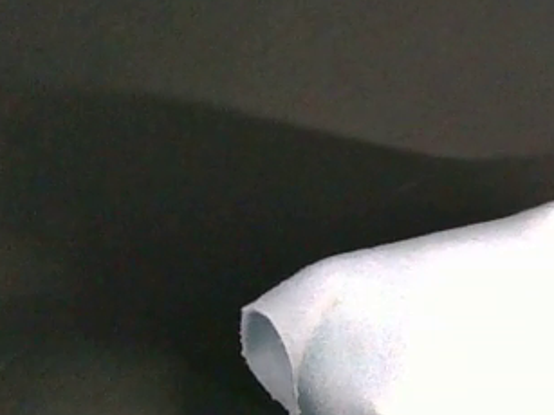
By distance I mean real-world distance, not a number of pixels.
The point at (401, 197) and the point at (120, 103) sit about six centimetres from each other.
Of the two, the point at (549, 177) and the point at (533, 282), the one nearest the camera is the point at (533, 282).
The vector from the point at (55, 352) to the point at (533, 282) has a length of eight centimetres.
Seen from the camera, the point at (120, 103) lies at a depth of twelve centimetres.
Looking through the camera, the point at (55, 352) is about twelve centimetres away.
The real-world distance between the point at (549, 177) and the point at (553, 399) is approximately five centimetres.
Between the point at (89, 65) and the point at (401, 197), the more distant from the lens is the point at (401, 197).
